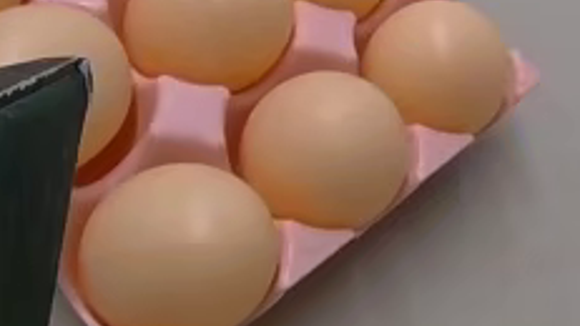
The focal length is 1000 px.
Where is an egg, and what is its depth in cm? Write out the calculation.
Pixel: (179, 244)
Edge pixels: (111, 191), (243, 323)
Apparent span = sqrt((243 - 111)^2 + (323 - 191)^2) = 187 px
True span ≈ 3.9 cm
Depth = focal length * true span / apparent span = 1000 * 3.9 / 187 = 20.9 cm
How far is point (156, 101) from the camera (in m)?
0.235
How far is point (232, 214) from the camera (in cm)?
20.9
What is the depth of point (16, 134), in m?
0.079
